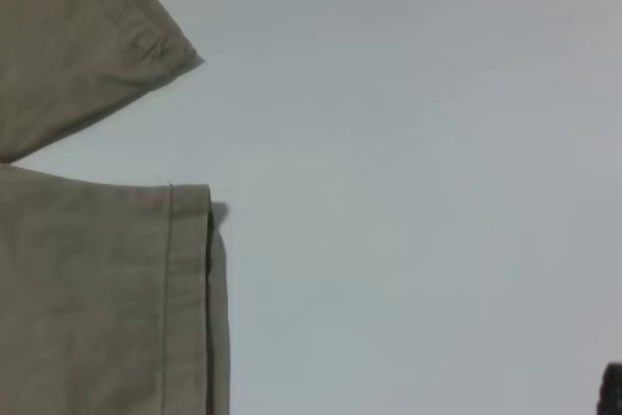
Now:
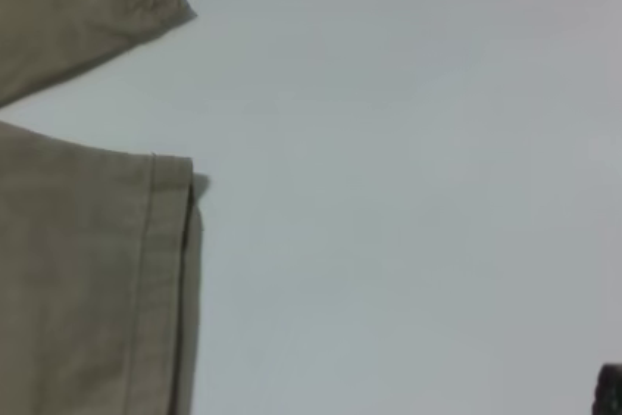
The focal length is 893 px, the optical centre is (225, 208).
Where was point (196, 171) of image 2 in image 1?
[214, 199]
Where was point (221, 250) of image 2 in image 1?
[246, 270]
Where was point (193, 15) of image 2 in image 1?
[200, 61]
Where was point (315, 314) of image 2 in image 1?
[347, 322]
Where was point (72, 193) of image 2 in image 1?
[94, 227]
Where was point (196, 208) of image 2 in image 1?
[217, 233]
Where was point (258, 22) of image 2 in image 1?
[264, 61]
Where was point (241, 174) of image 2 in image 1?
[260, 198]
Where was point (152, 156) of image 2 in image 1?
[170, 186]
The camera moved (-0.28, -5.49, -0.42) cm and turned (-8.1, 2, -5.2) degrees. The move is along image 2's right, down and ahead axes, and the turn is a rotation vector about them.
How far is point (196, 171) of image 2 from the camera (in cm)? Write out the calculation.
Match in image 1: (214, 199)
Lens distortion: small
With the camera's turn undone = (214, 199) rotated by (8.1, -2, 5.2) degrees = (189, 69)
Disparity in y = 69 - 171 = -102 px
Pixels from centre = 69 - 208 = -139 px
Depth = (focal length * move down - pixels from centre * move ahead) / disparity = (893 * (-5.49) - (-139) * (-0.42)) / (-102) = (-4902.57 - 58.38) / (-102) = -4960.95 / (-102) = 48.6 cm
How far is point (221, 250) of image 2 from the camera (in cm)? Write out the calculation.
Match in image 1: (246, 270)
Lens distortion: small
With the camera's turn undone = (246, 270) rotated by (8.1, -2, 5.2) degrees = (215, 144)
Disparity in y = 144 - 250 = -106 px
Pixels from centre = 144 - 208 = -64 px
Depth = (focal length * move down - pixels from centre * move ahead) / disparity = (893 * (-5.49) - (-64) * (-0.42)) / (-106) = (-4902.57 - 26.88) / (-106) = -4929.45 / (-106) = 46.5 cm
